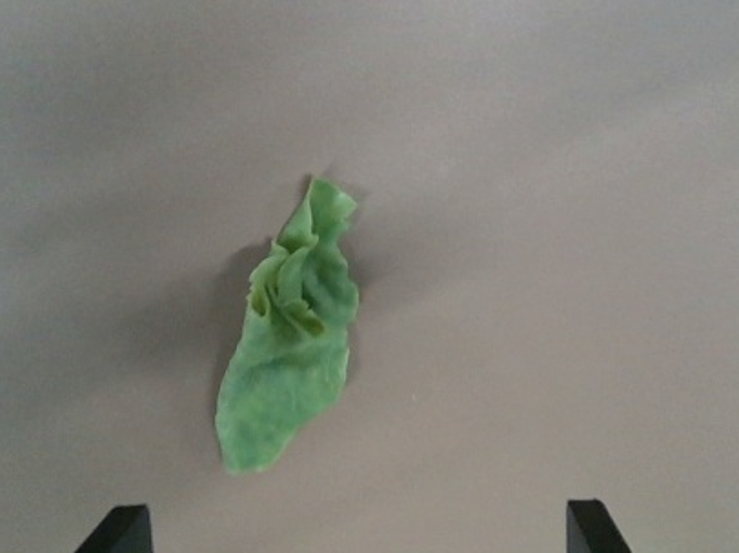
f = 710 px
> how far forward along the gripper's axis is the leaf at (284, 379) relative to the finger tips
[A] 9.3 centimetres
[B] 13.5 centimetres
B
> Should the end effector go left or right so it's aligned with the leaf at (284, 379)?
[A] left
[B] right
A
